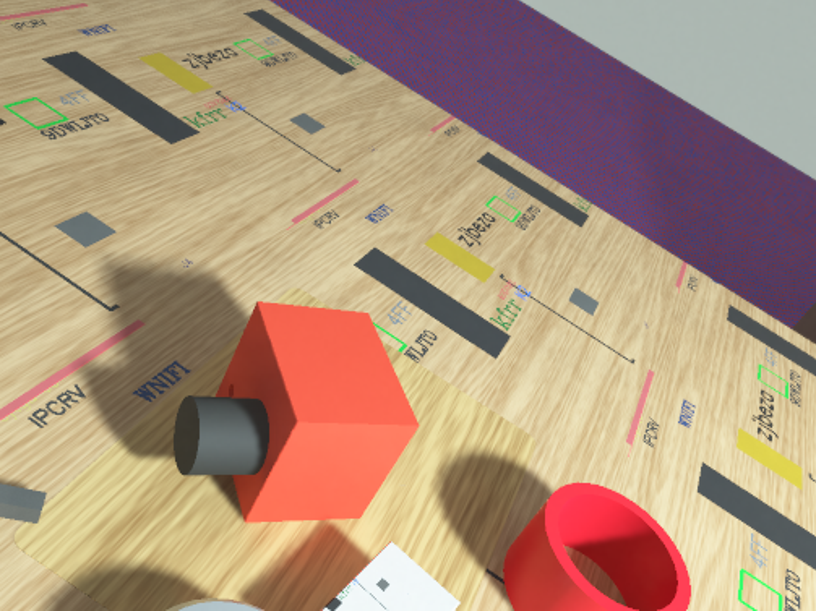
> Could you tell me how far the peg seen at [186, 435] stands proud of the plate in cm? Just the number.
3.6
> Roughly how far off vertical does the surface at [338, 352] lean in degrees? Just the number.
90
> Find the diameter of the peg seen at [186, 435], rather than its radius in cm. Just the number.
3.9
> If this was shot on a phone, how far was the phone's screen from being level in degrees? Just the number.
58
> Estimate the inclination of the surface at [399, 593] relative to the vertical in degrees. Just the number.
90
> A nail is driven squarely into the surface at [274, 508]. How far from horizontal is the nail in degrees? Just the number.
0
